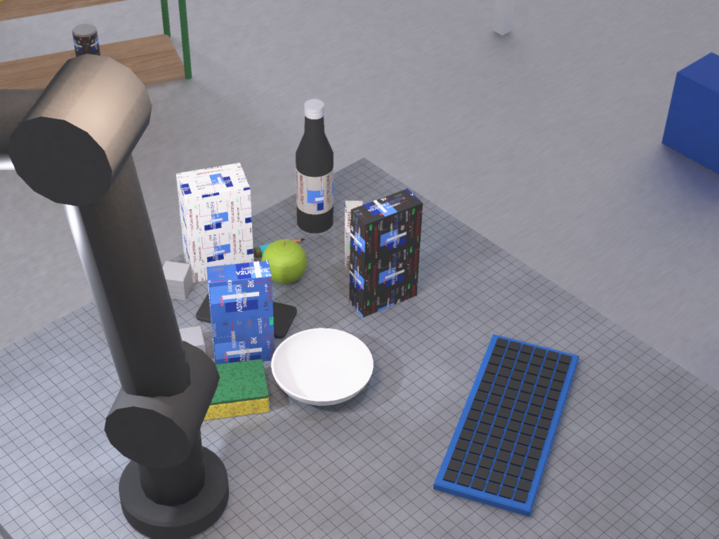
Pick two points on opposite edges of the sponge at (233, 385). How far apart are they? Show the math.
Real size ≈ 7.6 cm
Endpoints: (230, 363), (237, 415)
Size in the image = √((237 - 230)² + (415 - 363)²) = 52 px
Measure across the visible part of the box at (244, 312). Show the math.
Real size ≈ 8.6 cm
Endpoints: (211, 315), (272, 310)
Size in the image = √((272 - 211)² + (315 - 310)²) = 61 px
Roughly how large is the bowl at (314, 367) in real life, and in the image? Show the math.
Real size ≈ 14.4 cm
Endpoints: (271, 367), (373, 367)
Size in the image = 373 - 271 = 102 px
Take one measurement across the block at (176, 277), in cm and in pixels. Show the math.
Real size ≈ 5.6 cm
Endpoints: (174, 298), (178, 262)
Size in the image = √((178 - 174)² + (298 - 262)²) = 36 px
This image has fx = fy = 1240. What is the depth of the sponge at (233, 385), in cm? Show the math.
Distance = focal length × real size / size in the image = 1240 × 7.6 / 52 = 181.2 cm
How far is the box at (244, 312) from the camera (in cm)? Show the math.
Distance = focal length × real size / size in the image = 1240 × 8.6 / 61 = 174.8 cm
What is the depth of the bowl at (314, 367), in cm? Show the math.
Distance = focal length × real size / size in the image = 1240 × 14.4 / 102 = 175.1 cm
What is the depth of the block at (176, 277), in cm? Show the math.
Distance = focal length × real size / size in the image = 1240 × 5.6 / 36 = 192.9 cm
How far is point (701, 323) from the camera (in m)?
3.022
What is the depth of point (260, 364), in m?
1.753
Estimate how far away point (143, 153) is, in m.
3.505
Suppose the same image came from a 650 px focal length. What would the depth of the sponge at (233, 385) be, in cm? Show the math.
Distance = focal length × real size / size in the image = 650 × 7.6 / 52 = 95.0 cm
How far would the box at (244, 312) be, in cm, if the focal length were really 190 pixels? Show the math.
Distance = focal length × real size / size in the image = 190 × 8.6 / 61 = 26.8 cm
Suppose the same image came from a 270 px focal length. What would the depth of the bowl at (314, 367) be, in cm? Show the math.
Distance = focal length × real size / size in the image = 270 × 14.4 / 102 = 38.1 cm
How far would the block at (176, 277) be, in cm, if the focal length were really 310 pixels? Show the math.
Distance = focal length × real size / size in the image = 310 × 5.6 / 36 = 48.2 cm
